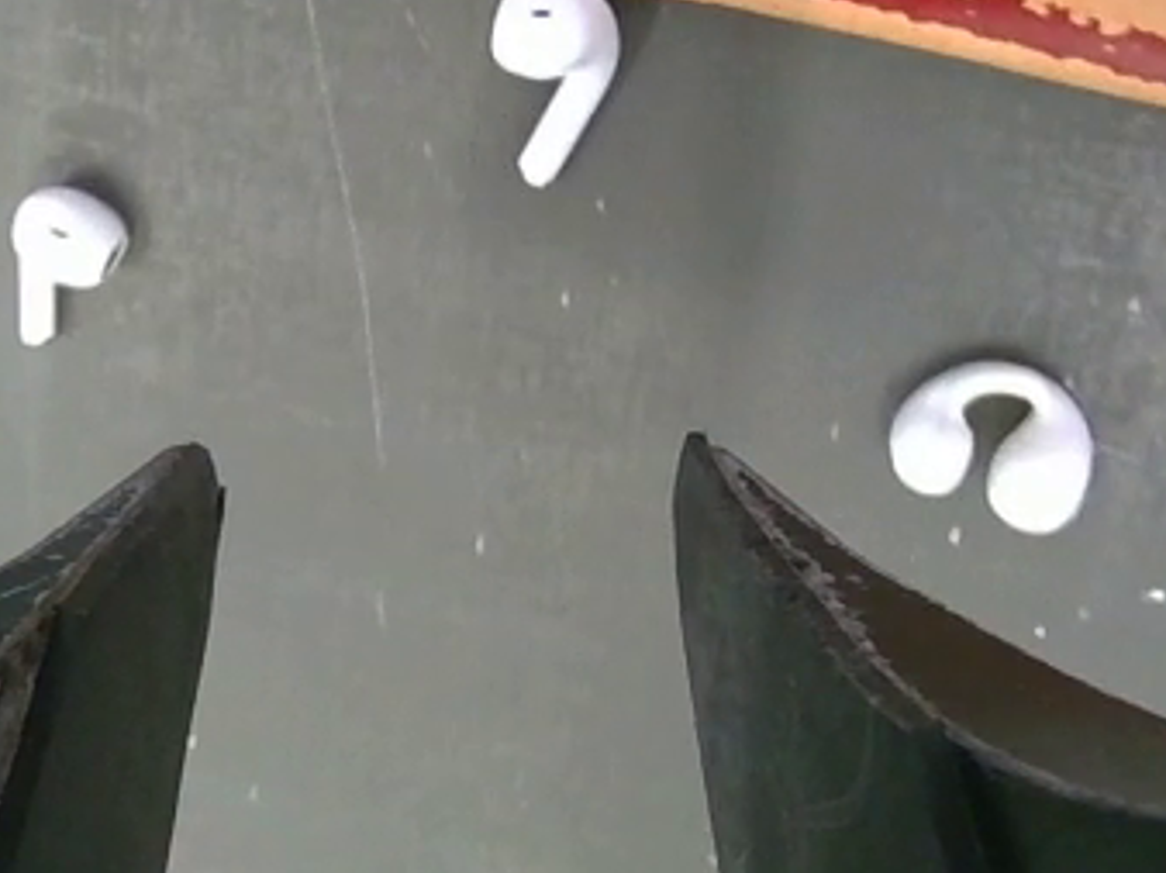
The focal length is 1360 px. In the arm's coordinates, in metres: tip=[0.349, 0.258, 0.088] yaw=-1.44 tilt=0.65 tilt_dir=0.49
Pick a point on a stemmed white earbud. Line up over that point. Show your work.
Stemmed white earbud: pixel (70, 236)
Where the gripper would land: (565, 301)
Gap right in the picture ≈ -0.082 m
Gap up in the picture ≈ 0.007 m
Picture right, in the arm's axes = (cos(yaw), sin(yaw)) = (cos(-1.44), sin(-1.44)) = (0.130, -0.991)
Picture up, in the arm's axes = (-sin(yaw), cos(yaw)) = (0.991, 0.130)
Move = gap right × picture right + gap up × picture up = -0.082 × (0.130, -0.991) + 0.007 × (0.991, 0.130) = (-0.004, 0.082) m
New position = tip + move = (0.349, 0.258) + (-0.004, 0.082) = (0.345, 0.340) m
Distance to move = √((-0.004)² + 0.082²) = 0.082 m
Lined up before moving (within 0.02 m)? 0.082 ≥ 0.02, so no
